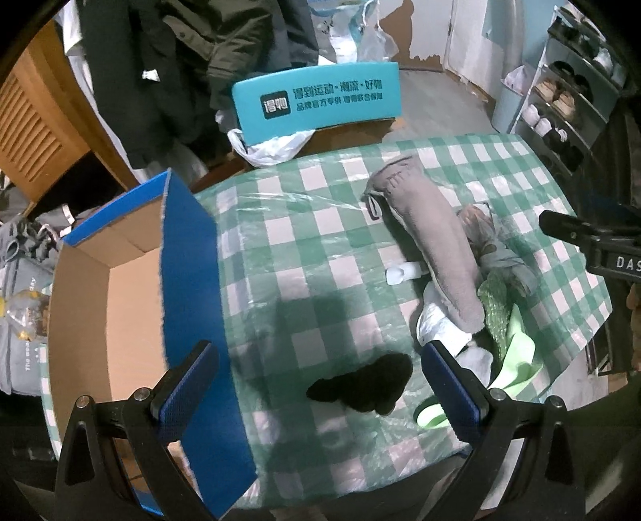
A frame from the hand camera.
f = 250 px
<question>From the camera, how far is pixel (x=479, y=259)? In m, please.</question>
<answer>0.253 meters.</answer>
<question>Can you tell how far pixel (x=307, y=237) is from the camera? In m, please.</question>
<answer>About 0.283 meters.</answer>
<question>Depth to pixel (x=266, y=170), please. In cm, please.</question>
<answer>Maybe 31.3 centimeters.</answer>
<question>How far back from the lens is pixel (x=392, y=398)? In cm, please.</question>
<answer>About 18.1 centimeters from the camera.</answer>
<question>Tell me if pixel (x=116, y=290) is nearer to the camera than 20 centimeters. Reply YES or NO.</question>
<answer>NO</answer>
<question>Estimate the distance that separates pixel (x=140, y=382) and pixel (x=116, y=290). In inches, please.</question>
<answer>Roughly 5.8 inches in a straight line.</answer>
